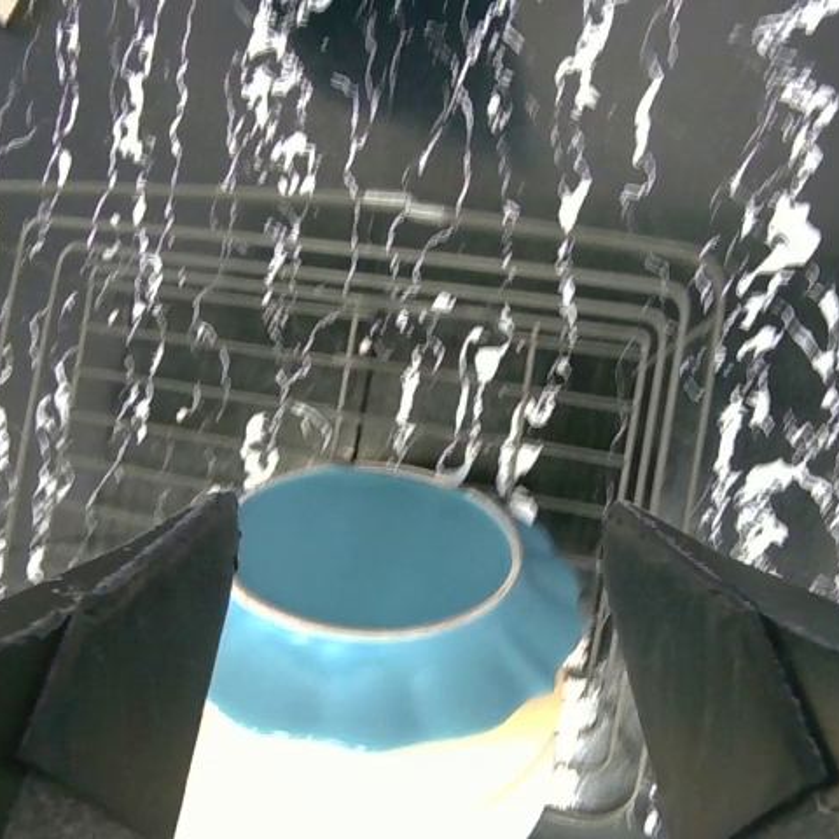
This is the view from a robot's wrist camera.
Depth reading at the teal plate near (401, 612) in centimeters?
27.3
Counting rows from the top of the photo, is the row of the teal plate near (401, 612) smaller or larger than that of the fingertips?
larger
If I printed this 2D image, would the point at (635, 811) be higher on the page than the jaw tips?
no
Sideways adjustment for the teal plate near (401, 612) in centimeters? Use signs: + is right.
-0.6
